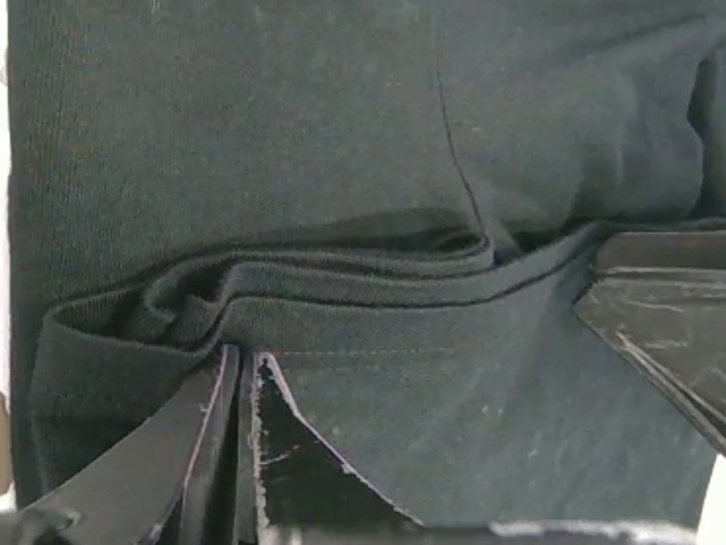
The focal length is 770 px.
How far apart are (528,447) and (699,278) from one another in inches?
3.28

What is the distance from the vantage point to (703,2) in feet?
0.728

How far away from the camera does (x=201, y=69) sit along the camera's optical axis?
13.0 cm

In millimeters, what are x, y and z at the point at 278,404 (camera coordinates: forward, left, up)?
(109, 12, -19)

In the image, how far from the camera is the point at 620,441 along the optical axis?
0.271m

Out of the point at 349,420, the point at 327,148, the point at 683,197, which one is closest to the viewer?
the point at 327,148

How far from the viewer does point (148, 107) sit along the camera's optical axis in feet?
0.412

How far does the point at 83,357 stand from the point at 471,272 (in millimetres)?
96

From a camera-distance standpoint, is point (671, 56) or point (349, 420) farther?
point (671, 56)

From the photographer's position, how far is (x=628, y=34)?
0.683 ft

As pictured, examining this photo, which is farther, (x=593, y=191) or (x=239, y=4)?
(x=593, y=191)

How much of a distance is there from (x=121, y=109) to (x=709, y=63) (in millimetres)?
187

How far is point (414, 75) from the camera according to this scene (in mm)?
160

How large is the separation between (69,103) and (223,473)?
64 mm

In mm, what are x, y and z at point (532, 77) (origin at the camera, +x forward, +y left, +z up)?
(186, -40, 47)

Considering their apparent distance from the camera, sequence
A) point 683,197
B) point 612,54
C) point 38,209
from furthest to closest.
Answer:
point 683,197
point 612,54
point 38,209

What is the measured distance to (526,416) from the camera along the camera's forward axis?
0.233 meters

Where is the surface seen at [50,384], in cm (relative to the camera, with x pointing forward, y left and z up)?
(13.0, 5.5, -2.0)

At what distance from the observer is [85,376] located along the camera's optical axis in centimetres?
13.3

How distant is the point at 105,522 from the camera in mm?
69

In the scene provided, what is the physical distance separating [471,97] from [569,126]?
0.126 ft

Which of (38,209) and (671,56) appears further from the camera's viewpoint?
(671,56)

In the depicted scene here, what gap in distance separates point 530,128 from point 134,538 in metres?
0.152
